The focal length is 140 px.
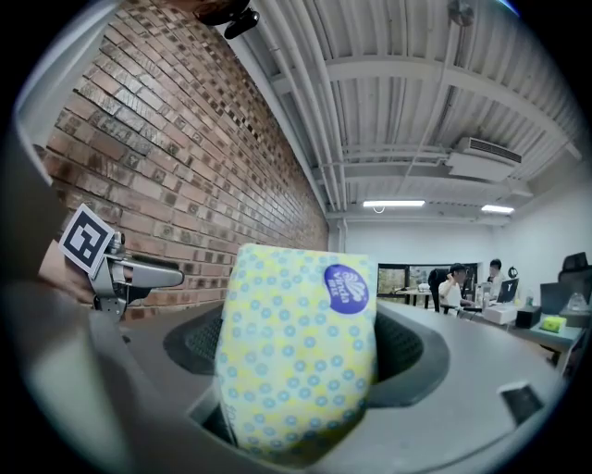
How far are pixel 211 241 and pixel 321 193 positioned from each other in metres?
2.68

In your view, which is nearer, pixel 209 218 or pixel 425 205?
pixel 209 218

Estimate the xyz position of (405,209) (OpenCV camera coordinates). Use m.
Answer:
(2.486, -0.563, 2.736)

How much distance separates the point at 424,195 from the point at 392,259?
1679mm

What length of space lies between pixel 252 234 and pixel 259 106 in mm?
991

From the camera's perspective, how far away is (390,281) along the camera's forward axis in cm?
305.5

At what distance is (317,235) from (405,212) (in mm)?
2166

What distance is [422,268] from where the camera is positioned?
9.000 feet

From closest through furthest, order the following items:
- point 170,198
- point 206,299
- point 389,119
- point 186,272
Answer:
point 170,198 → point 186,272 → point 206,299 → point 389,119

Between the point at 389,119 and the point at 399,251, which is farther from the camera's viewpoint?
the point at 399,251

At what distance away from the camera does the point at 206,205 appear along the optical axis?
55.7 cm

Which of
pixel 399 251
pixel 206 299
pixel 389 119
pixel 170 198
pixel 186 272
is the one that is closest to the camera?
pixel 170 198

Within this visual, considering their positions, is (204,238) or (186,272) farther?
(204,238)

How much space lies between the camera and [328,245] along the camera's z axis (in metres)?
3.87

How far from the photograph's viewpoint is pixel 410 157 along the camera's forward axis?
158.0 centimetres

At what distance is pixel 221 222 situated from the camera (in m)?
0.64

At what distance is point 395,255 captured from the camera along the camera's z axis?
10.051ft

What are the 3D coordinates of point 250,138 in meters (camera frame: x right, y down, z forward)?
(-0.318, -0.633, 0.791)

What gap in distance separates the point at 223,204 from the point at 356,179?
2.21m

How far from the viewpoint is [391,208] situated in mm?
2852

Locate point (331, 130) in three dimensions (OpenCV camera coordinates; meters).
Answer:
(0.379, -1.180, 1.345)

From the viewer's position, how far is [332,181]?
2.15 m

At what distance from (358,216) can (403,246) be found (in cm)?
144.3
